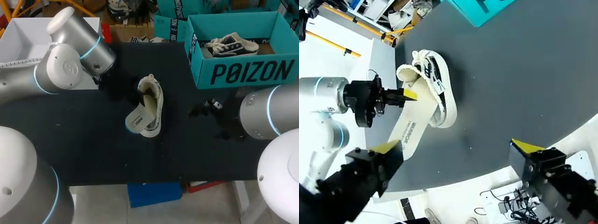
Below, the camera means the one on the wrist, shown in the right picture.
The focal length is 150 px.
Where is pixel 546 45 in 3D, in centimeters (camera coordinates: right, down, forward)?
(22.5, -14.5, 25.2)

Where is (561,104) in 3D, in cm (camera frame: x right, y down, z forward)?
(22.4, -0.5, 22.6)

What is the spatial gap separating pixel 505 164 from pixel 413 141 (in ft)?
0.676

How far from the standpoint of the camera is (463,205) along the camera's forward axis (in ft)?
3.716

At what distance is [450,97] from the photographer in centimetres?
37.4

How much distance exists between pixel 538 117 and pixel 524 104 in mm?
42

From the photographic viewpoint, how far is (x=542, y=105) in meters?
0.252

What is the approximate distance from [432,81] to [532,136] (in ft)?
0.861

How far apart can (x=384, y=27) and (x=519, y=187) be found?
2903mm

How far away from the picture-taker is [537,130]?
0.254 meters

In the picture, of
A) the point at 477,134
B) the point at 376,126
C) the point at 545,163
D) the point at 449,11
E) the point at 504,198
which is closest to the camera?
the point at 545,163

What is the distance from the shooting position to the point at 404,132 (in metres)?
0.322

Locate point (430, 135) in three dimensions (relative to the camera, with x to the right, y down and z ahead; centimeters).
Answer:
(-5.3, 7.0, 42.4)

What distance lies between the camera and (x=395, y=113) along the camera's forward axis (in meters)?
0.560

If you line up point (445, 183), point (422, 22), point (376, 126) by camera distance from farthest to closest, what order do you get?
1. point (376, 126)
2. point (422, 22)
3. point (445, 183)

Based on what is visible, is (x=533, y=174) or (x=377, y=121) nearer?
(x=533, y=174)

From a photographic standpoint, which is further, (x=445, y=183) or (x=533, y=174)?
(x=445, y=183)

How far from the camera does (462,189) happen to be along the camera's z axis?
116.0 cm

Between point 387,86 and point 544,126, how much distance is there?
55.0 centimetres

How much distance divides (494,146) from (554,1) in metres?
0.425

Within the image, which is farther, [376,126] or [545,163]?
[376,126]

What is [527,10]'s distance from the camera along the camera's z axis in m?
0.283

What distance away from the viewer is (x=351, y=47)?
5.501 feet
